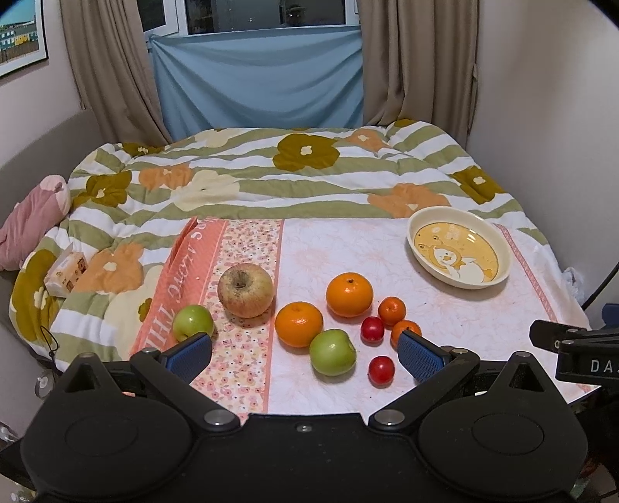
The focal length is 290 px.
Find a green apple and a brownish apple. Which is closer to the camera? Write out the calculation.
Green apple: at (332, 350), depth ~ 30.1 cm
Brownish apple: at (246, 290), depth ~ 34.9 cm
Depths: 30.1 < 34.9
Closer: green apple
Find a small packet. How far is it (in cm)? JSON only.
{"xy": [69, 266], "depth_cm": 62.9}
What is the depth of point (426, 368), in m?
0.109
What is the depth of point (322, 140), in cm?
107.5
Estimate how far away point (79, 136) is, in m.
1.013
